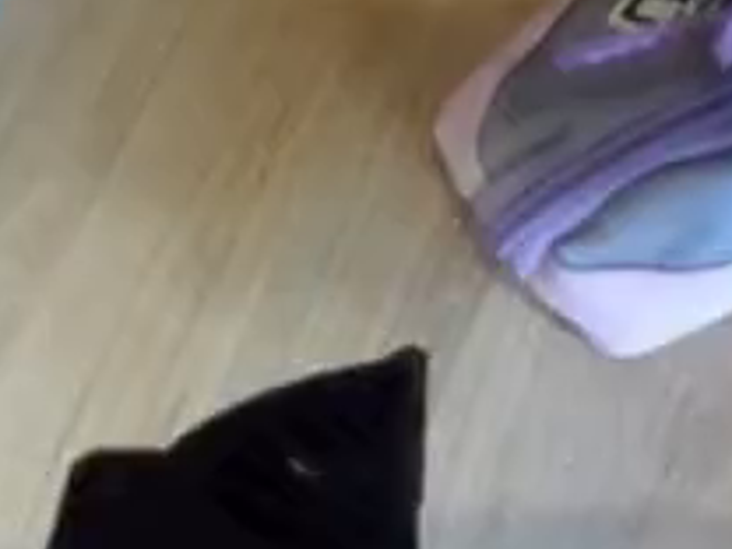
So how far away from us is the surface at (184, 357) in this picture in centimetres?
28.8 cm
Give me the range from the camera to the surface at (592, 272). (in centimetres)
25.9 cm
For this image, is the surface at (709, 395) less than 50 cm away from the camera? Reply YES or NO.
YES
Please report the distance between the lens and the surface at (621, 75). (in centimetres)
23.8 cm
